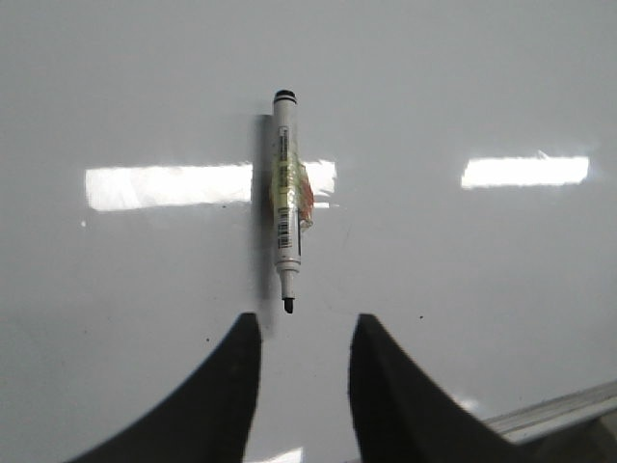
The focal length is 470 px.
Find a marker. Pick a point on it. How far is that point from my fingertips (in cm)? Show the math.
Where the fingertips would meet: pixel (307, 347), depth ~ 11.6 cm
Marker: pixel (287, 171), depth ~ 26.5 cm
Forward = object depth - fingertip depth = 26.5 - 11.6 = 14.9 cm
Right of the fingertips ~ -1.1 cm
Down from the fingertips ~ -5.6 cm
Total distance = sqrt(forward**2 + right**2 + down**2) = sqrt(14.9**2 + (-1.1)**2 + (-5.6)**2) = 16.0 cm
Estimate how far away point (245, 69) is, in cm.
29.9
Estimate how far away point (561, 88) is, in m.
0.462
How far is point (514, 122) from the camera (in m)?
0.410
